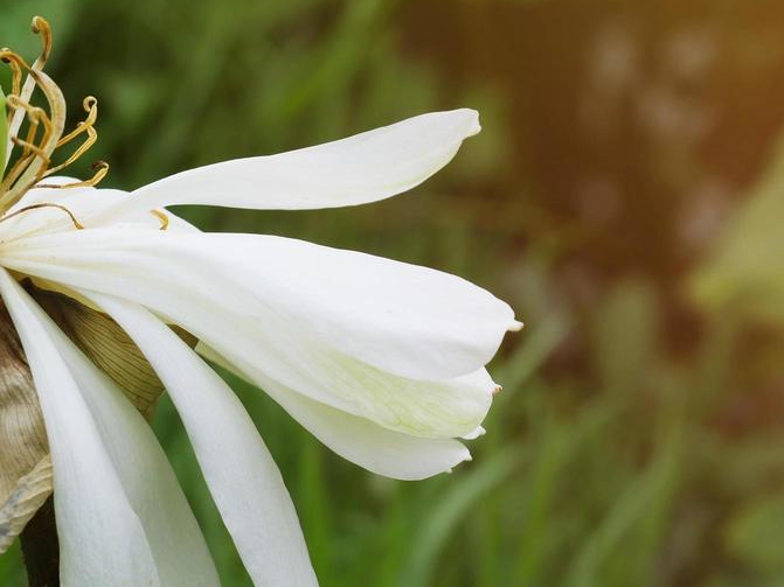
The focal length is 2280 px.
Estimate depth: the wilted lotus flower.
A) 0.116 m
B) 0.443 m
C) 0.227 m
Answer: B) 0.443 m
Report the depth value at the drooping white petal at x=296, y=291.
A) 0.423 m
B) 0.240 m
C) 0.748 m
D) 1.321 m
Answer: A) 0.423 m
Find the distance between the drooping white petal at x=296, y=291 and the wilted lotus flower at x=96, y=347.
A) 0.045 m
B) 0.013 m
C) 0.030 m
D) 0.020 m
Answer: A) 0.045 m
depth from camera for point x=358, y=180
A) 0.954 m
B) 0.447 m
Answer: B) 0.447 m
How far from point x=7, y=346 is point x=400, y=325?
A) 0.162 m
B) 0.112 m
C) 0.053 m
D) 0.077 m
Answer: D) 0.077 m
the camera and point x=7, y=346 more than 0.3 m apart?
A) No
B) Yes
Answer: B) Yes
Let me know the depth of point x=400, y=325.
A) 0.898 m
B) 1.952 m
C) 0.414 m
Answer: C) 0.414 m
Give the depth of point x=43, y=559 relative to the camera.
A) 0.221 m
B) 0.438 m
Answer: B) 0.438 m
